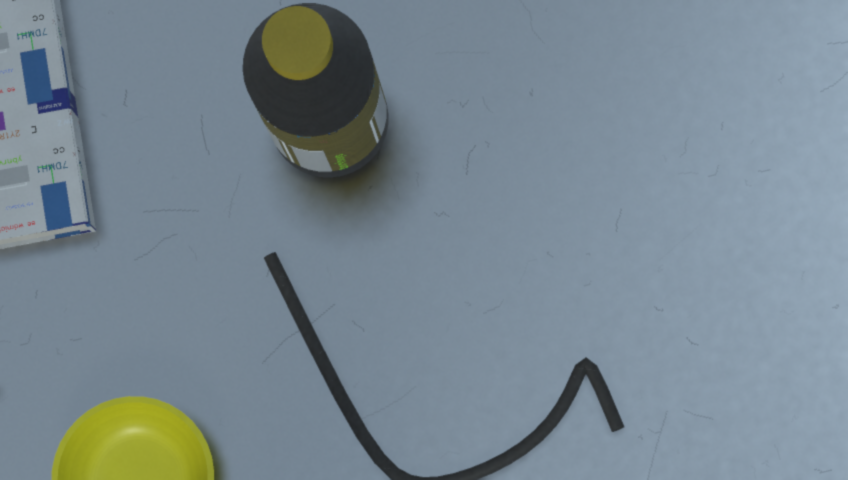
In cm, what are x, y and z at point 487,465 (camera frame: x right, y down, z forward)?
(3.0, 10.7, 133.4)

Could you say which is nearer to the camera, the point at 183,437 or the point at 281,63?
the point at 281,63

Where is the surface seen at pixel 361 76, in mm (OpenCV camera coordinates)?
(-28, -73, 1256)

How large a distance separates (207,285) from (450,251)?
0.120m

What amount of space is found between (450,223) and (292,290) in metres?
0.083

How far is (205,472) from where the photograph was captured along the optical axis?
52.35 inches

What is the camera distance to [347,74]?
124.7 cm

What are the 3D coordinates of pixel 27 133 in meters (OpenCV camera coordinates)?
(-0.192, -0.052, 1.358)

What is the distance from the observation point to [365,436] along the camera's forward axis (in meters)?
1.339

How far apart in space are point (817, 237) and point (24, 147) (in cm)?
38.6

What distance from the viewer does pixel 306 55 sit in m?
1.215

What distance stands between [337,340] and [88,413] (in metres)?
0.125

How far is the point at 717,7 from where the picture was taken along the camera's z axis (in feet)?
4.504

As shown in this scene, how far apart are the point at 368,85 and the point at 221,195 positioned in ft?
0.458

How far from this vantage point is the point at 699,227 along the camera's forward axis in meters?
1.354

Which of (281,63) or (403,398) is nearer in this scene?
(281,63)

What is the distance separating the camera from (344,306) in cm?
135.7

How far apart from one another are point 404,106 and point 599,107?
0.095 meters

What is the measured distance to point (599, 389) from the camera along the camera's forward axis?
1.337 meters

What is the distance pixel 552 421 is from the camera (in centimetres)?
133.6
